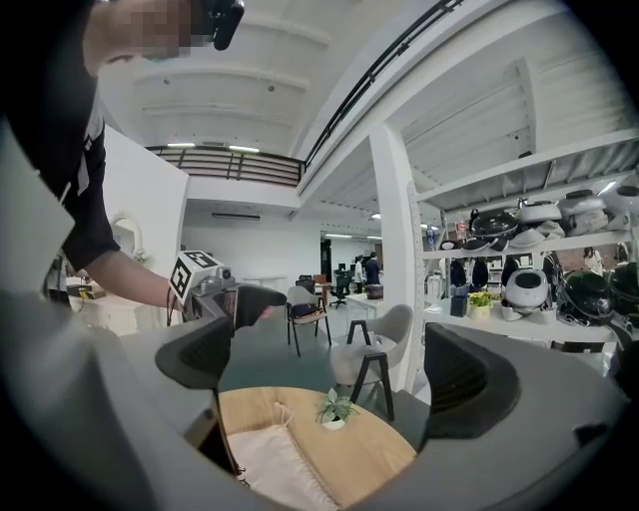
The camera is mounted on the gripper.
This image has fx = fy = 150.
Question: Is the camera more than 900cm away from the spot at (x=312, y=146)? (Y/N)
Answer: N

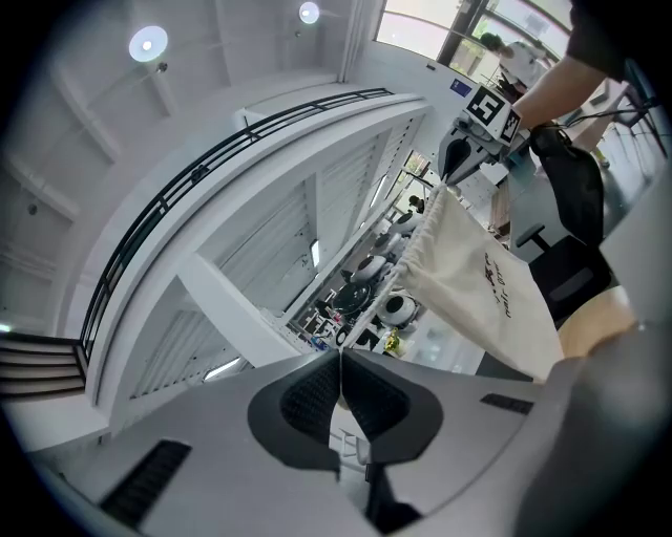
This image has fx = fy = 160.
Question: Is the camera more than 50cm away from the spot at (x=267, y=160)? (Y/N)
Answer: Y

